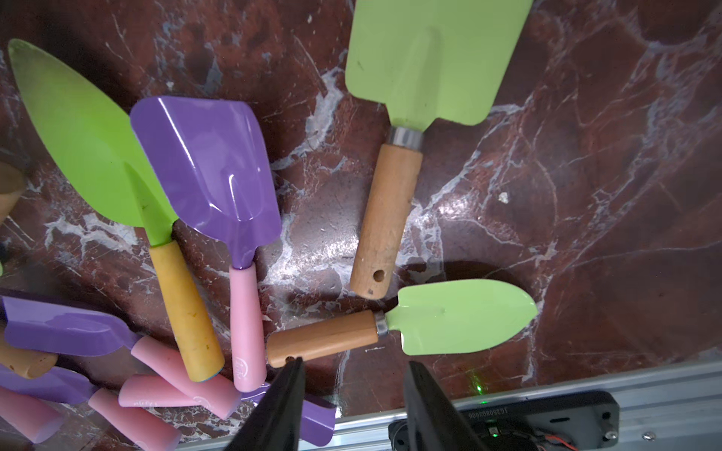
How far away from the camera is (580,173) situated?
14.3 cm

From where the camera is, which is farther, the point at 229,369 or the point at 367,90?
the point at 229,369

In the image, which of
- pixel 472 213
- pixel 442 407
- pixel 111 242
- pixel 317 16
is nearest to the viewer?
pixel 442 407

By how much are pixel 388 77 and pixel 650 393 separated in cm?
31.9

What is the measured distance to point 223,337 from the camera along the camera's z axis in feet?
0.755

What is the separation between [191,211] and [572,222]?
235 millimetres

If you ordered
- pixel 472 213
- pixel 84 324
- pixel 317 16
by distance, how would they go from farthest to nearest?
pixel 84 324 → pixel 472 213 → pixel 317 16

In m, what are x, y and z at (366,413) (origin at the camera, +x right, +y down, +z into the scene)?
(0.014, 0.180, 0.263)

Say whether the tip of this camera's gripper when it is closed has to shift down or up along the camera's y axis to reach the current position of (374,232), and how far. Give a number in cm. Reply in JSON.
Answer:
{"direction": "up", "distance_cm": 4.8}

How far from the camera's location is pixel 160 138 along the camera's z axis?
130 mm

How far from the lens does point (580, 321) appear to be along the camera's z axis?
0.188m

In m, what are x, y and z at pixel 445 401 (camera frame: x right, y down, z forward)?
(0.026, 0.046, 0.072)

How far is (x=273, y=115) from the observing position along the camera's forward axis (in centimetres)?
14.2

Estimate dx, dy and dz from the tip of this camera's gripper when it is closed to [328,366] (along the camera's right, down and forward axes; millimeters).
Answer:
(-23, 70, 141)

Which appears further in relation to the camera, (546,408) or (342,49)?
(546,408)

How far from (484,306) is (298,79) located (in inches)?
7.07

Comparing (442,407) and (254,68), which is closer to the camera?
(442,407)

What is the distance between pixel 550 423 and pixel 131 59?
38.5cm

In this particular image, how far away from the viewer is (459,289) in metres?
0.170

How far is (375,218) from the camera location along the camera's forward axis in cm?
13.5

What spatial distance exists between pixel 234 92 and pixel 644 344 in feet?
1.079

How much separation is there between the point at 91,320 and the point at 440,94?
0.312 meters

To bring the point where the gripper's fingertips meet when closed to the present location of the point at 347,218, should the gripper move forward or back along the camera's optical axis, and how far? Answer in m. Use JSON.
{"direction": "forward", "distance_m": 0.072}

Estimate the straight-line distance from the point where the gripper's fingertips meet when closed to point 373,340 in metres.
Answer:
0.095

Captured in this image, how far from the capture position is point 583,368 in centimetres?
20.9

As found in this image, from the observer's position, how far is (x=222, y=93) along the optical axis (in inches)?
5.50

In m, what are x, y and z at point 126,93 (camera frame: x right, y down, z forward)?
(-0.129, -0.071, 0.144)
